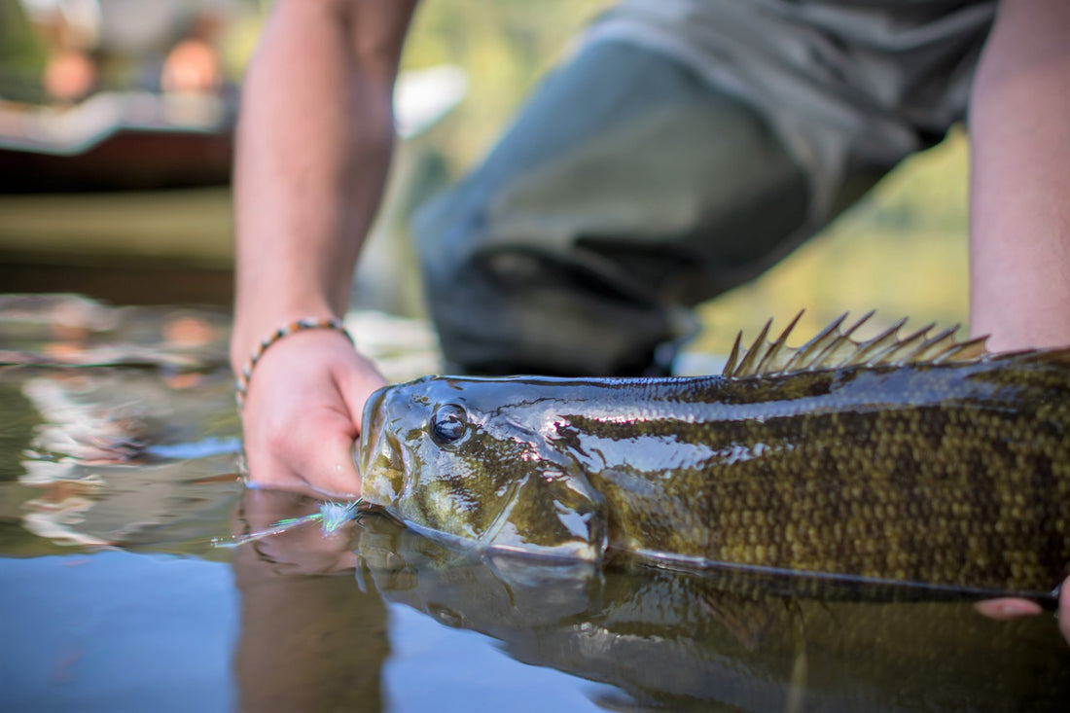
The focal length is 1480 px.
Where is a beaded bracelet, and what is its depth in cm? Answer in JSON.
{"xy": [276, 338], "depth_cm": 74.4}
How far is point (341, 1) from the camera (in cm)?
86.0
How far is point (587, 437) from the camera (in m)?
0.654
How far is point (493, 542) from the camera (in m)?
0.656
